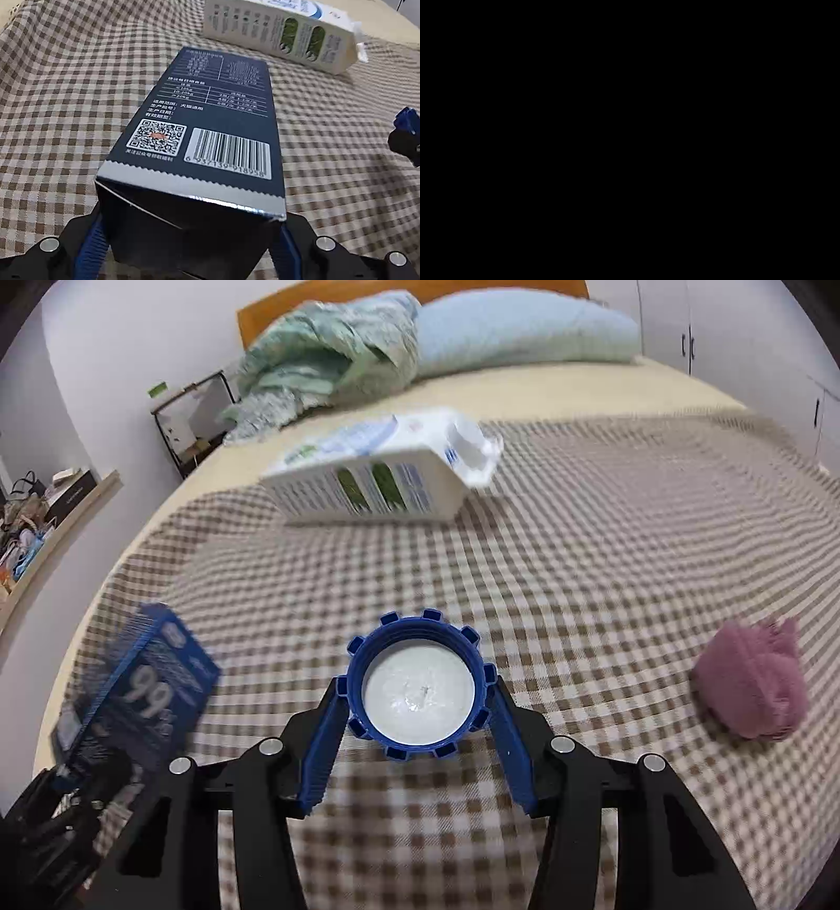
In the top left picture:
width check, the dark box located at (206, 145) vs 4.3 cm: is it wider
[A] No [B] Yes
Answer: [B]
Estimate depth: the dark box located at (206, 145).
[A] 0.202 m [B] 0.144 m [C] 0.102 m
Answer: [C]
